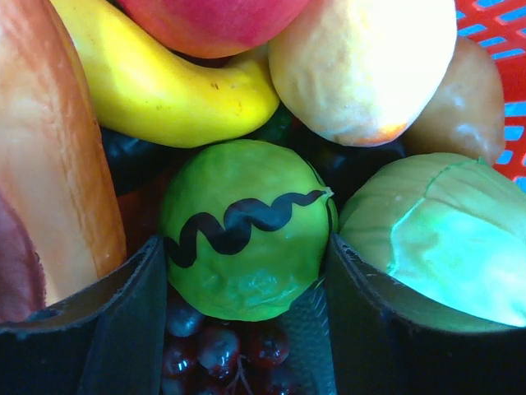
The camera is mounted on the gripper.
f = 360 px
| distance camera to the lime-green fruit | 11.8 cm |
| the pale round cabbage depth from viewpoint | 11.9 cm |
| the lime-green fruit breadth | 6.3 cm |
